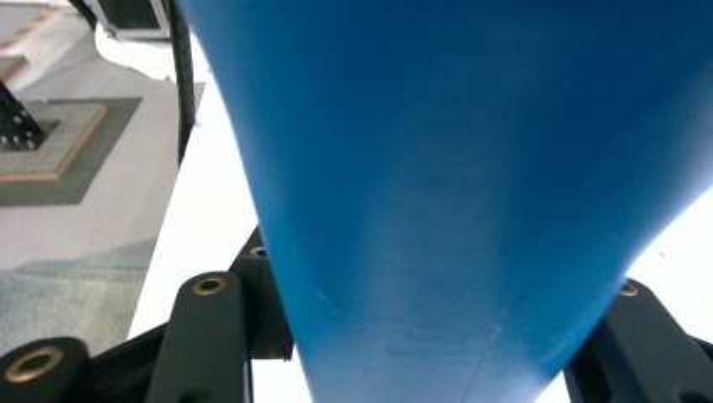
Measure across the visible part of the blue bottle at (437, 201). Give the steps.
Physical size ≈ 5.6 cm
Edge pixels: (254, 201), (693, 201)
Apparent size = 693 - 254 = 439 px
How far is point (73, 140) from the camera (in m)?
1.378
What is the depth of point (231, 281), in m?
0.077
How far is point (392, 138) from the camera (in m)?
0.038
